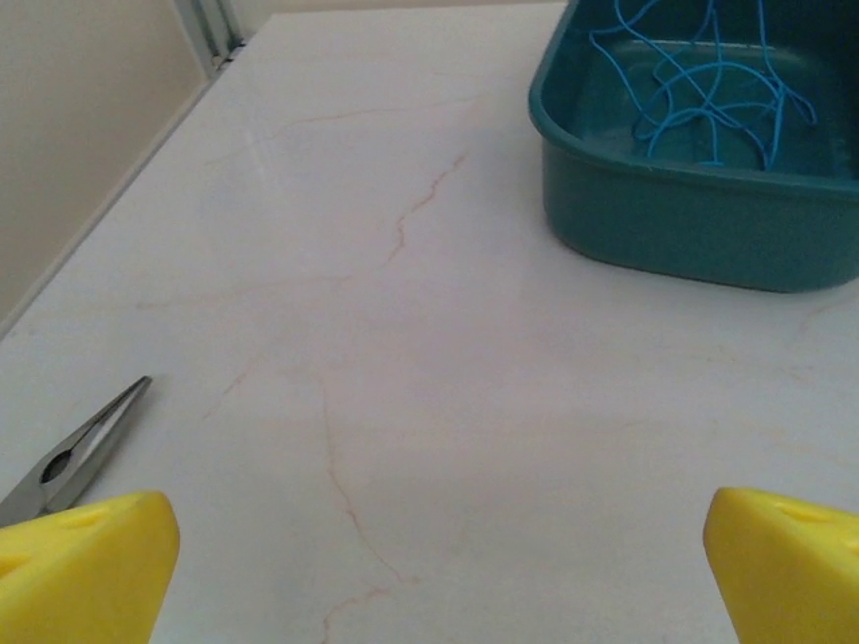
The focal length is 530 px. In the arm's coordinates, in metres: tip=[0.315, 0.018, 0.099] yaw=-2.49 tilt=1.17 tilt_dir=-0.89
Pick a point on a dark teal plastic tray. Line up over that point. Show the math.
Dark teal plastic tray: pixel (738, 224)
Going straight down, the gripper lands at: (460, 625)
Offset right in the image ≈ 0.110 m
Offset up in the image ≈ 0.119 m
Image right, in the arm's axes = (cos(yaw), sin(yaw)) = (cos(-2.49), sin(-2.49)) = (-0.795, -0.606)
Image up, in the arm's axes = (-sin(yaw), cos(yaw)) = (0.606, -0.795)
Move = offset right × image right + offset up × image up = 0.110 × (-0.795, -0.606) + 0.119 × (0.606, -0.795) = (-0.015, -0.161) m
Target = tip + move = (0.315, 0.018) + (-0.015, -0.161) = (0.300, -0.143) m
Distance to move = √((-0.015)² + (-0.161)²) = 0.162 m
Lined up before moving (within 0.02 m)? 0.162 ≥ 0.02, so no
